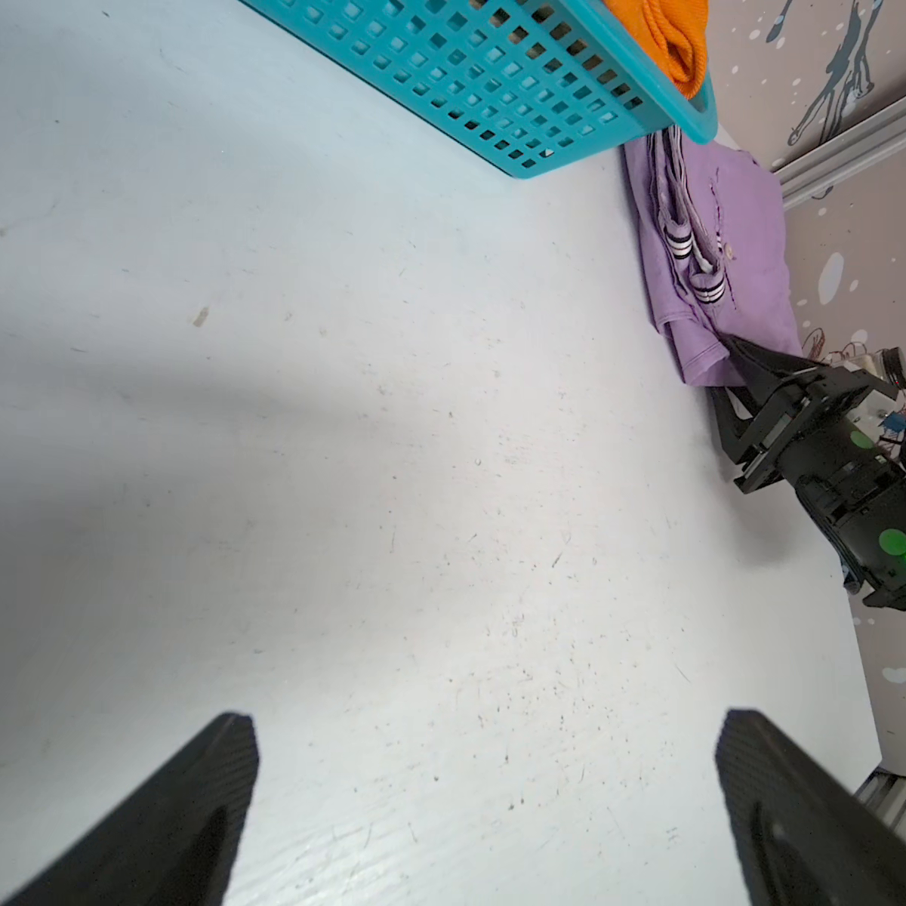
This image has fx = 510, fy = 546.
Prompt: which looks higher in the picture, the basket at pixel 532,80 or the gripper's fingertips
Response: the basket at pixel 532,80

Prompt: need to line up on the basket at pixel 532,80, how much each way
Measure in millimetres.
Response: 18 mm to the right; 123 mm up

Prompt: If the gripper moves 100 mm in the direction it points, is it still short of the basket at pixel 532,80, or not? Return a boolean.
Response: true

